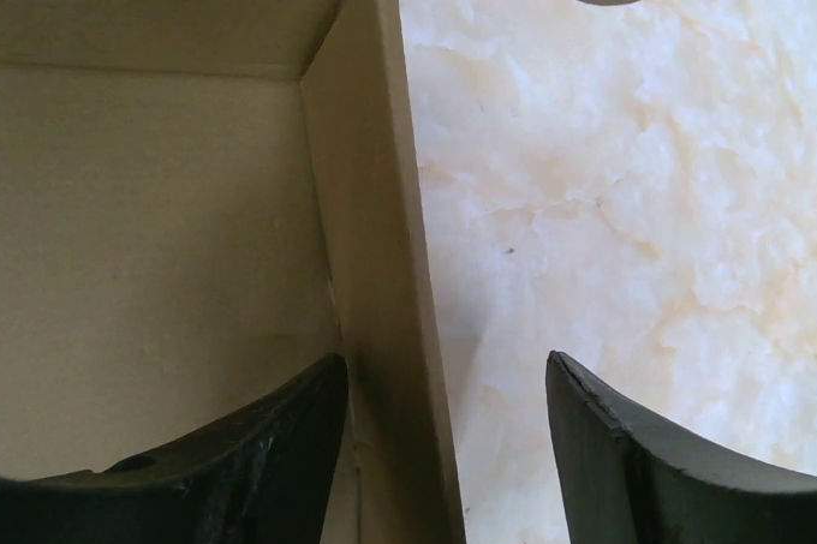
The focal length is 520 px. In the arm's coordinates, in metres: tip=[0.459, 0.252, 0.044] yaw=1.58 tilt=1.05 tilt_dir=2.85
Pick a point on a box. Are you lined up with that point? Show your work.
Box: at (189, 237)
Spot straight below the gripper: (414, 361)
Gap right in the picture ~ -0.068 m
Gap up in the picture ~ 0.034 m
Picture right, in the arm's axes = (cos(yaw), sin(yaw)) = (cos(1.58), sin(1.58)) = (-0.009, 1.000)
Picture up, in the arm's axes = (-sin(yaw), cos(yaw)) = (-1.000, -0.009)
Move = gap right * picture right + gap up * picture up = -0.068 * (-0.009, 1.000) + 0.034 * (-1.000, -0.009) = (-0.033, -0.068) m
Goal = tip + move = (0.459, 0.252) + (-0.033, -0.068) = (0.426, 0.184) m
Distance to move = sqrt((-0.033)**2 + (-0.068)**2) = 0.076 m
Lined up (within 0.02 m)? 0.076 >= 0.02, so no
